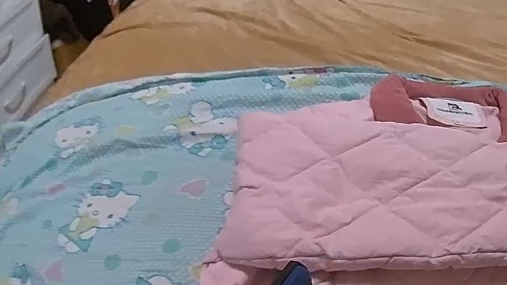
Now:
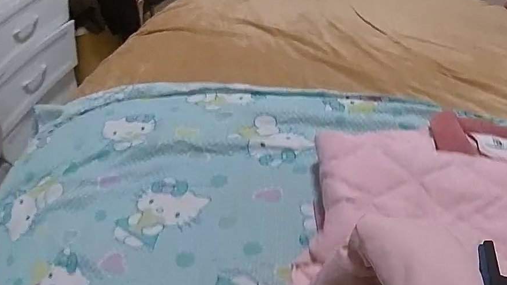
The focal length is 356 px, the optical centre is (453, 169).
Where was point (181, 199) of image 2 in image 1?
[114, 200]
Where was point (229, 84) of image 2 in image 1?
[171, 75]
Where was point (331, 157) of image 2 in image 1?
[245, 140]
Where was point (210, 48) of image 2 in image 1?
[161, 41]
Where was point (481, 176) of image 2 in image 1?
[414, 147]
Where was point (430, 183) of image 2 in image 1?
[348, 160]
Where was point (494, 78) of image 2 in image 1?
[463, 38]
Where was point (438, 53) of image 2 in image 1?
[402, 17]
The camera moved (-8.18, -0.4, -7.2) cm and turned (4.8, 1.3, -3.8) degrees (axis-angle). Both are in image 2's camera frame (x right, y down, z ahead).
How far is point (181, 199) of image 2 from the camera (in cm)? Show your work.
Match in image 1: (114, 200)
Lens distortion: too large to triangulate
Depth ≈ 32.9 cm
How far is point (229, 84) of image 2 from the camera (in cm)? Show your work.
Match in image 1: (171, 75)
Lens distortion: too large to triangulate
Depth ≈ 50.5 cm
